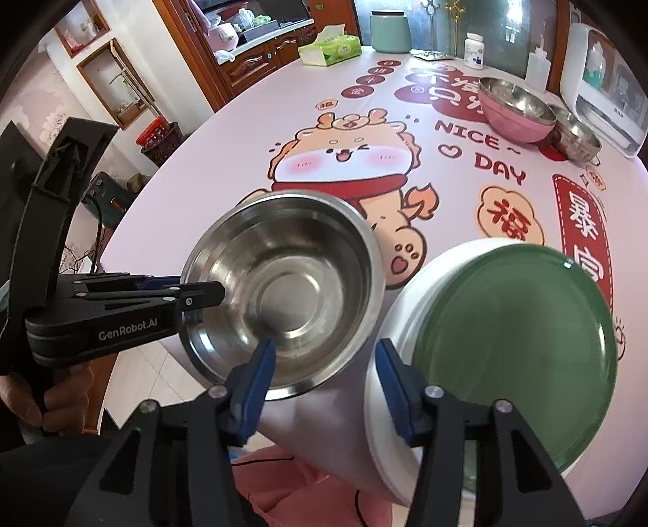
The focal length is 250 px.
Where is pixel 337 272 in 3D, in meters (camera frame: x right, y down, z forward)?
(0.010, -0.005, 0.191)

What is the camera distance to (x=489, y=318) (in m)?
0.133

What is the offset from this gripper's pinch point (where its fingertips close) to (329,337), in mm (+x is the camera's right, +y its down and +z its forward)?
(2, 6, 48)

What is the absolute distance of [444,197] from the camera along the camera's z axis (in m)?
0.214

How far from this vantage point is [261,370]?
3.76 inches

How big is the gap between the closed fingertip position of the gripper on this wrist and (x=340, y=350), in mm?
11

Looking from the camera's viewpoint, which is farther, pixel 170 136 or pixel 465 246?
pixel 170 136

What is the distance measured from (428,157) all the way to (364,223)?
6.28 inches

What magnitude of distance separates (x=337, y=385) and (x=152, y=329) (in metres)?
0.129

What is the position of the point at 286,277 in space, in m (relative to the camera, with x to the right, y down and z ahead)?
(-0.033, -0.001, 0.206)

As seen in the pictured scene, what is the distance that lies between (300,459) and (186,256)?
0.778 feet

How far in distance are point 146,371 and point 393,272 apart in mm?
1406

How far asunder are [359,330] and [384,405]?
0.183 feet

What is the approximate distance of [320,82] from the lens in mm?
386

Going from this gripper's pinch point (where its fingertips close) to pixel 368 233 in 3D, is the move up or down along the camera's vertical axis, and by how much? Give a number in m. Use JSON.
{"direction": "up", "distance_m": 0.066}

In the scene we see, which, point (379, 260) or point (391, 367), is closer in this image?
point (391, 367)

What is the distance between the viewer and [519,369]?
0.115 meters

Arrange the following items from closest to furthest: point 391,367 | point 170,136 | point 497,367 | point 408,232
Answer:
point 391,367 → point 497,367 → point 408,232 → point 170,136

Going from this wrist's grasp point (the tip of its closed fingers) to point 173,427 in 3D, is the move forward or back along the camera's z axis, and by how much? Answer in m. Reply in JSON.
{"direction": "back", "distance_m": 0.069}

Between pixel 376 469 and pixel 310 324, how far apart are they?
0.405 feet

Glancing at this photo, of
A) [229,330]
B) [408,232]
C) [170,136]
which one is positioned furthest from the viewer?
[170,136]

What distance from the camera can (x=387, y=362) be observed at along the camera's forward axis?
0.101 metres

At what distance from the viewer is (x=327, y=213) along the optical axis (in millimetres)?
177

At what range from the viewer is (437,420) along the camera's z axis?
0.062 meters

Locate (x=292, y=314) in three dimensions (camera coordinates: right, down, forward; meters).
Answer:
(-0.026, 0.028, 0.194)

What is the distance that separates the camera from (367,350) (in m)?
0.175

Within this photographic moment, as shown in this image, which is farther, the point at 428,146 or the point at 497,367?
the point at 428,146
